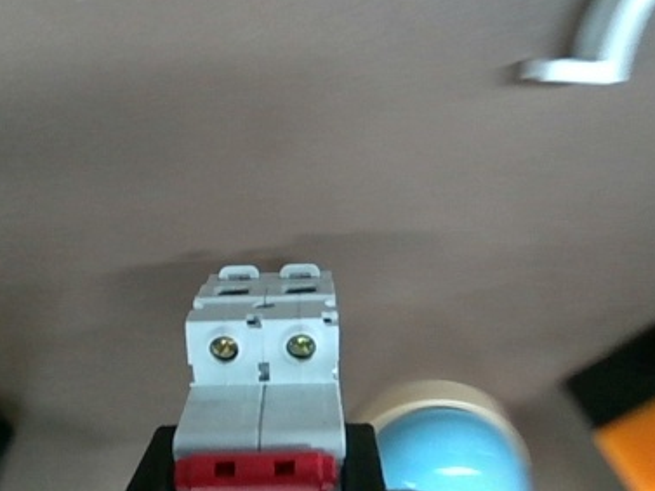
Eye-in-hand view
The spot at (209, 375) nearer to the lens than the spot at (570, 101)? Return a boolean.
True
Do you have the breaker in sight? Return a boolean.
True
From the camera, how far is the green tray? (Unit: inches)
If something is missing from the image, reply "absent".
absent
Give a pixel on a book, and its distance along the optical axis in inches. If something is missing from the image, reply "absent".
absent
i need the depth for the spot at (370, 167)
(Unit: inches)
8.3 inches.
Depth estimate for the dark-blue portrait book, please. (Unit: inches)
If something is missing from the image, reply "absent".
absent
